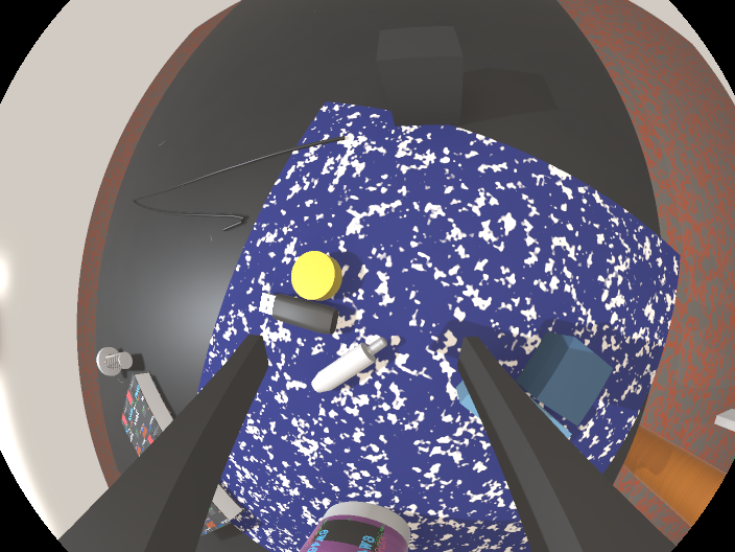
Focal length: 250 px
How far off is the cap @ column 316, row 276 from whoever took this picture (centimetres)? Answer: 13.5 centimetres.
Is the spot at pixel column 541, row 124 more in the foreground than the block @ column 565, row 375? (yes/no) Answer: No.
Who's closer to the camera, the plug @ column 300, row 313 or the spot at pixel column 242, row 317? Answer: The plug @ column 300, row 313.
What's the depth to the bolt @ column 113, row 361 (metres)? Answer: 0.175 metres.
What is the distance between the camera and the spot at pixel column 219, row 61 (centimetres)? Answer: 24.5 centimetres.
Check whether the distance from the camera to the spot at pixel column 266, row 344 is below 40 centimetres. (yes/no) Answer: Yes.
